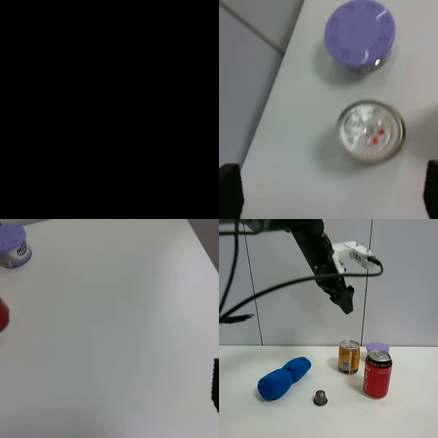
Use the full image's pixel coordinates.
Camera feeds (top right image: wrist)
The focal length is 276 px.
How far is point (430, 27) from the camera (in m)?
0.323
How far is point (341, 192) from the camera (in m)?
0.324
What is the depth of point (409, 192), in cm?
30.4
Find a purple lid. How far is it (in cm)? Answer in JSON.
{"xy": [359, 33], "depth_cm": 29.2}
